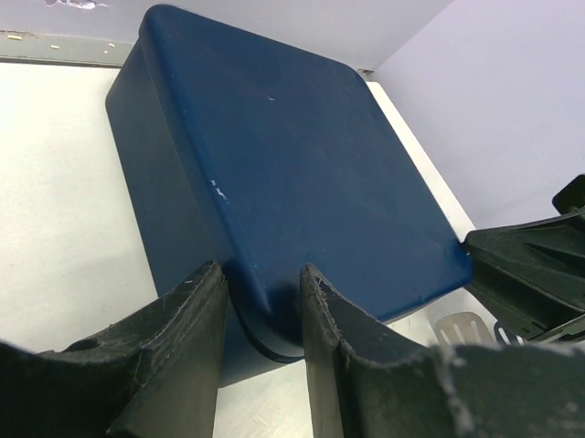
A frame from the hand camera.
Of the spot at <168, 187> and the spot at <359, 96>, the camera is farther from the spot at <359, 96>.
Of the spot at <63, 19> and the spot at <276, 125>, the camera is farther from the spot at <63, 19>.
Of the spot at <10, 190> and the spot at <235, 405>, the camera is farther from the spot at <235, 405>.
